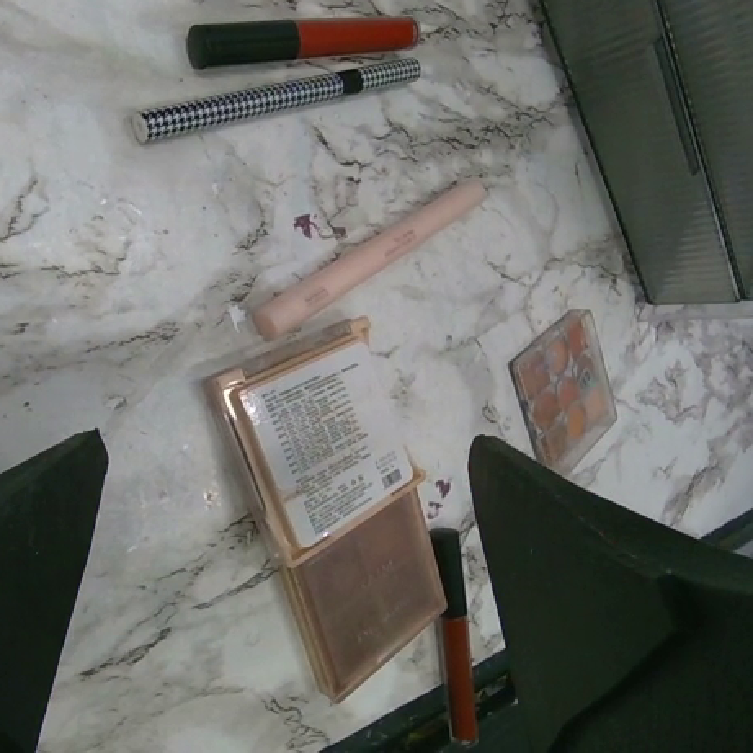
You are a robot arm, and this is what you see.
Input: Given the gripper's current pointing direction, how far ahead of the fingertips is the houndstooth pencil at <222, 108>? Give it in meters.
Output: The houndstooth pencil at <222, 108>: 0.120 m.
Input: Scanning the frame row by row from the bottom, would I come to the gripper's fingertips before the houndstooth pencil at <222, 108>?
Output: Yes.
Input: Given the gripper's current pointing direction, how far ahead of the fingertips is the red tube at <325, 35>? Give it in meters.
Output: The red tube at <325, 35>: 0.160 m.
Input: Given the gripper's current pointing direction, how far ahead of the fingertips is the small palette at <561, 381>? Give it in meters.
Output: The small palette at <561, 381>: 0.129 m.
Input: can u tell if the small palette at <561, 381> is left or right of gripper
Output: My answer: right.
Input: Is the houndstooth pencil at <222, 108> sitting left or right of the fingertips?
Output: Confirmed: left.
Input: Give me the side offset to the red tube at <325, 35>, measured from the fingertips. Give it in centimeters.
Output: 1.1 cm to the right.
